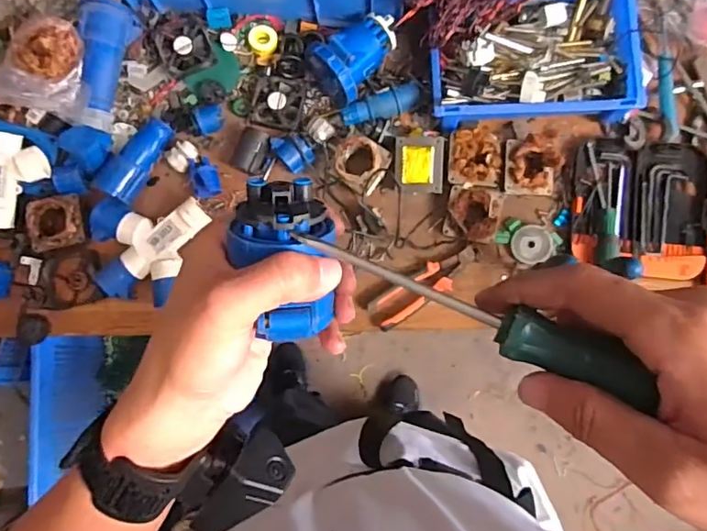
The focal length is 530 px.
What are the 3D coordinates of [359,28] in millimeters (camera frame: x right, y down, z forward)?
(10, -372, 824)

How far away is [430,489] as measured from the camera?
45.6cm

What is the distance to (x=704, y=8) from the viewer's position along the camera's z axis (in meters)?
0.847

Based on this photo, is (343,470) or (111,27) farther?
(111,27)

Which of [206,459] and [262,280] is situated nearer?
[262,280]

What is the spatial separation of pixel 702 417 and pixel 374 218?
69.6 centimetres

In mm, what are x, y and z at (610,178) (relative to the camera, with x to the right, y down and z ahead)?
(412, -140, 839)

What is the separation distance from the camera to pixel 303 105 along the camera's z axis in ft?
2.907

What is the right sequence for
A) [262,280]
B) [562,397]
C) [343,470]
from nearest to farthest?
1. [562,397]
2. [262,280]
3. [343,470]

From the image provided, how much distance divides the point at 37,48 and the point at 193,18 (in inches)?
9.55

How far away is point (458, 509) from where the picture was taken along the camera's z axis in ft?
1.421

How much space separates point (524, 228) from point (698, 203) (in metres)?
0.275

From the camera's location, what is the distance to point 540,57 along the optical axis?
0.793m

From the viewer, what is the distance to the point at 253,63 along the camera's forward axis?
899mm

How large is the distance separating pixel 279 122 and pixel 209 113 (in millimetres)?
116

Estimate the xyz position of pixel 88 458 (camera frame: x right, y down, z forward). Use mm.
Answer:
(-124, 90, 255)

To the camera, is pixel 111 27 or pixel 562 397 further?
pixel 111 27

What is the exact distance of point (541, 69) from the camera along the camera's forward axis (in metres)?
0.805

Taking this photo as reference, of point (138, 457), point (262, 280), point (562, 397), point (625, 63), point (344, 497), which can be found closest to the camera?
point (562, 397)

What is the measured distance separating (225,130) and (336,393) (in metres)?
0.889

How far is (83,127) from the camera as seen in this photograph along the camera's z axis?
827 mm

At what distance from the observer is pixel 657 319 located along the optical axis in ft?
0.546

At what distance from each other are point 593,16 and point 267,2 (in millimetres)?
530
